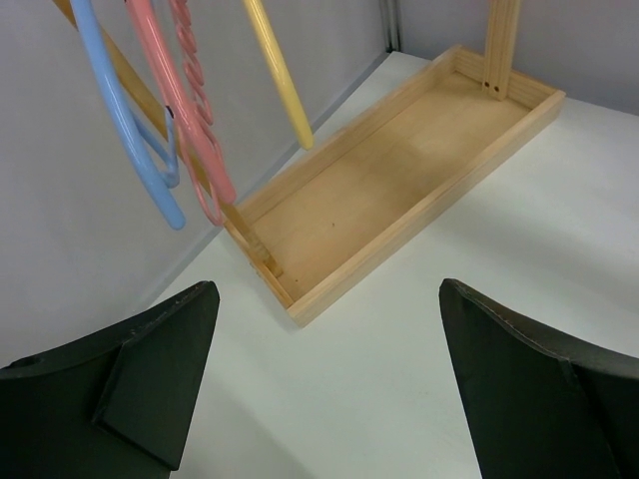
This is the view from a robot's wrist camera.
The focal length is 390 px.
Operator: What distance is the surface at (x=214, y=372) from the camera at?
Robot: 59 cm
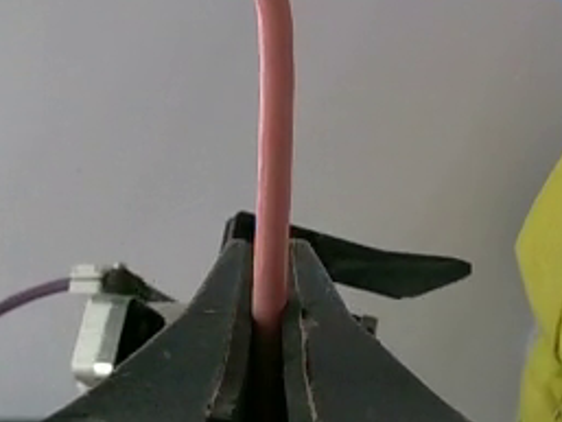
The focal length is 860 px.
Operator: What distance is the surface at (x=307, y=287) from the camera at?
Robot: 12 cm
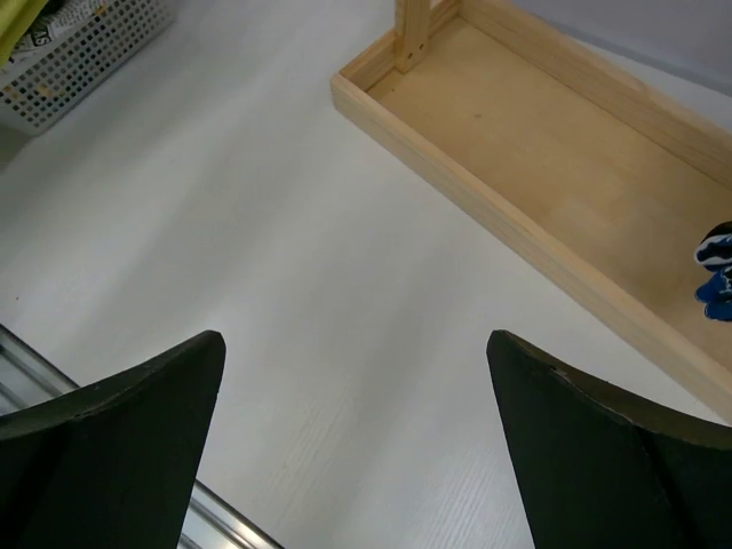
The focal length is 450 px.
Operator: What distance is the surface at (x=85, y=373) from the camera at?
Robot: 49 cm
